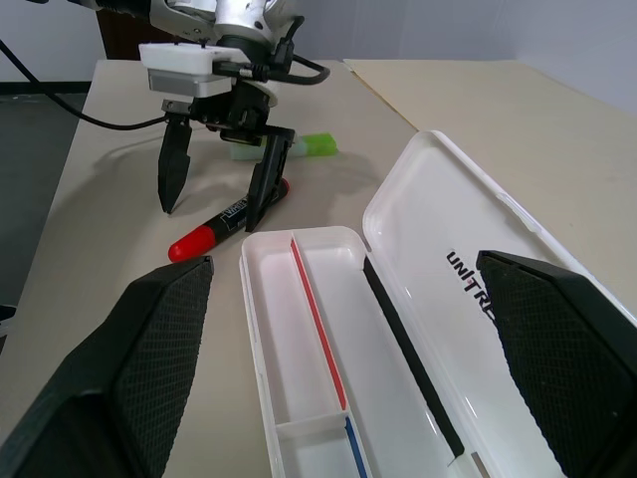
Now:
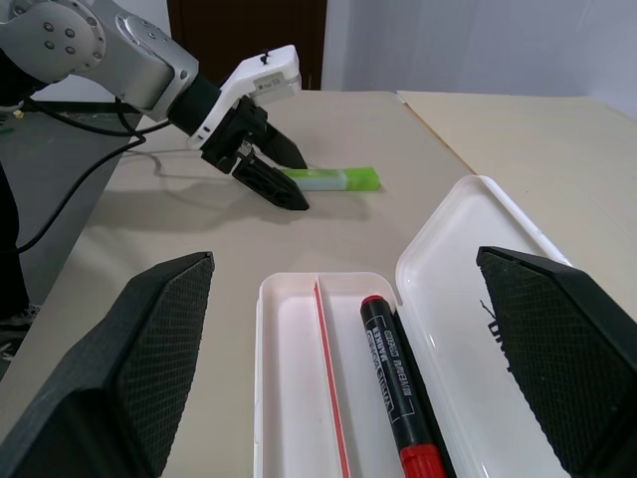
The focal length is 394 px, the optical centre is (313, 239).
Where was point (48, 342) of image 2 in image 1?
[42, 314]
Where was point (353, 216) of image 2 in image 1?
[317, 178]
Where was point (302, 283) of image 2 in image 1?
[278, 241]
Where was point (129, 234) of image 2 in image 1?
[102, 209]
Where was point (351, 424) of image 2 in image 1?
[338, 354]
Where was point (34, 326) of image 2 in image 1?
[23, 301]
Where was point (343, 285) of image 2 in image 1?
[317, 239]
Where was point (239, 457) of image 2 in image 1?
[245, 390]
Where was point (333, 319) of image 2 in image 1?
[311, 270]
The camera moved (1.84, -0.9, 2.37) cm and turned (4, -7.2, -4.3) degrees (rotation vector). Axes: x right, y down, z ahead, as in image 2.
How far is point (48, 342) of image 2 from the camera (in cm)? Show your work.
Same point in image 1: (42, 314)
Lens distortion: small
Corrected for the turn = (42, 314) rotated by (-4, 7.2, 4.3) degrees = (101, 319)
Shift in x = 101 - 48 = 53 px
Pixels from centre = 101 - 313 = -212 px
Depth = (focal length * move right - pixels from centre * move ahead) / shift = (394 * 1.84 - (-212) * 2.37) / 53 = (724.96 - (-502.44)) / 53 = 1227.4 / 53 = 23.2 cm
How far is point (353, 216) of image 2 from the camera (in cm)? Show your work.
Same point in image 1: (317, 178)
Lens distortion: small
Corrected for the turn = (317, 178) rotated by (-4, 7.2, 4.3) degrees = (370, 208)
Shift in x = 370 - 353 = 17 px
Pixels from centre = 370 - 313 = 57 px
Depth = (focal length * move right - pixels from centre * move ahead) / shift = (394 * 1.84 - 57 * 2.37) / 17 = (724.96 - 135.09) / 17 = 589.87 / 17 = 34.7 cm
